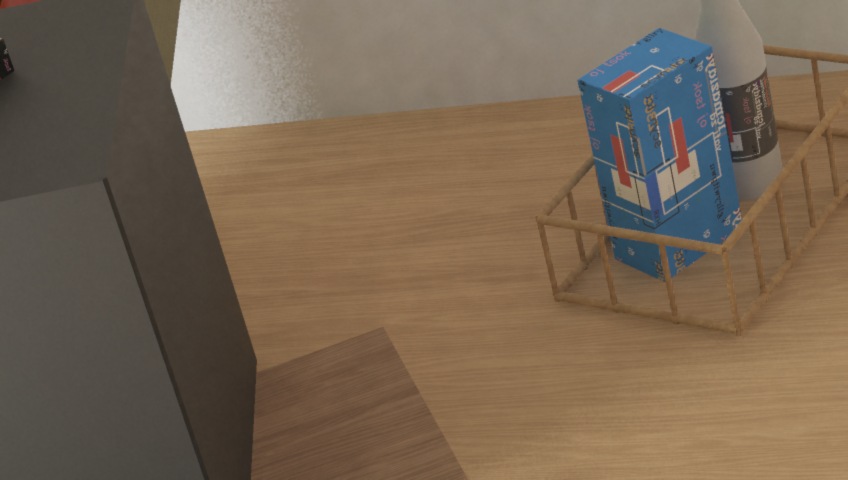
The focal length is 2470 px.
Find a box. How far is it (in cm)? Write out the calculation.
Position in the image: (661, 148)
Opposite edges: (640, 39), (674, 236)
Size in the image = √((674 - 640)² + (236 - 39)²) = 200 px
Actual size ≈ 16.6 cm
Depth = focal length · actual size / size in the image = 2470 · 16.6 / 200 = 205.0 cm
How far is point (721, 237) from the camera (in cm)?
209.3
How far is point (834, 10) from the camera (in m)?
2.25
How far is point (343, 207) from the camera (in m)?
2.27
